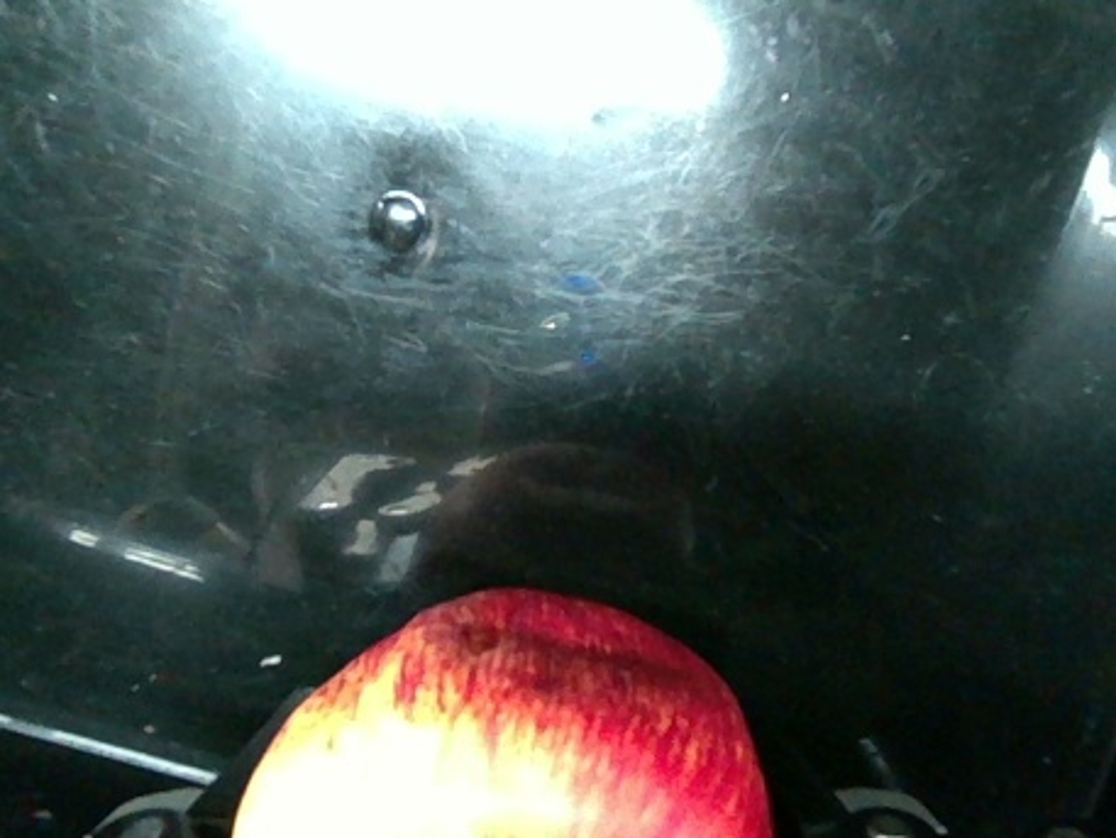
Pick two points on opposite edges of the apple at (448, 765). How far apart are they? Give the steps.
Physical size ≈ 5.9 cm
Edge pixels: (260, 765), (760, 765)
Size in pixels = 760 - 260 = 500 px
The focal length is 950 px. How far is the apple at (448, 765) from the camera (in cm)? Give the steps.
Depth = focal length × physical size / size in pixels = 950 × 5.9 / 500 = 11.2 cm
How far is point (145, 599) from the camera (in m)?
0.17
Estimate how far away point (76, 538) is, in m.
0.17
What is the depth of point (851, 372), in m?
0.16
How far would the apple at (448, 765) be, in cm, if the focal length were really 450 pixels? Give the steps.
Depth = focal length × physical size / size in pixels = 450 × 5.9 / 500 = 5.3 cm
